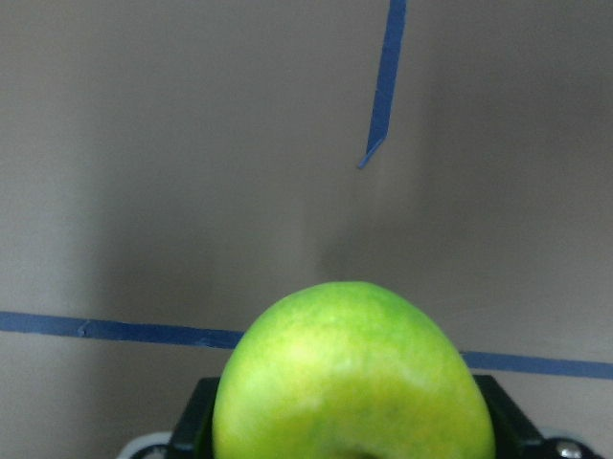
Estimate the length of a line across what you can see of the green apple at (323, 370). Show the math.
Actual size ≈ 7.2 cm
Edges: (224, 370), (468, 370)
Size in the image = 468 − 224 = 244 px
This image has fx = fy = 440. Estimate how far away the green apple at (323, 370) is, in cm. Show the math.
Depth = focal length × actual size ÷ size in the image = 440 × 7.2 ÷ 244 = 13.0 cm
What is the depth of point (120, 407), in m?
0.233
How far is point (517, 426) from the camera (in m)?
0.116
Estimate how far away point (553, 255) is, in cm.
25.3
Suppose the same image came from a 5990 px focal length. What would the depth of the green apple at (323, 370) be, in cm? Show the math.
Depth = focal length × actual size ÷ size in the image = 5990 × 7.2 ÷ 244 = 176.8 cm
